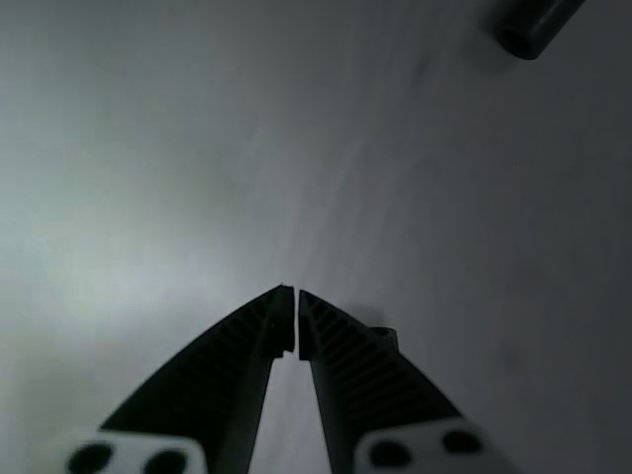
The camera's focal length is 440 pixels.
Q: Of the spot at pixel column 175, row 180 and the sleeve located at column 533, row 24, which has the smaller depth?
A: the sleeve located at column 533, row 24
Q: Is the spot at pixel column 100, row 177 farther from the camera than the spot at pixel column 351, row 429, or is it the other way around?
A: the spot at pixel column 100, row 177
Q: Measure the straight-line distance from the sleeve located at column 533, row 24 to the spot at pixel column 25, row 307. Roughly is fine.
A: 0.21 metres
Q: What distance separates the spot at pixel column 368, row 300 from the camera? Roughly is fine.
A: 0.17 metres
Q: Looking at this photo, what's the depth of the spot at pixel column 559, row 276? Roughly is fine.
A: 0.16 metres
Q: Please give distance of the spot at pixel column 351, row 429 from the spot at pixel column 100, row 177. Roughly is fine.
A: 0.14 metres
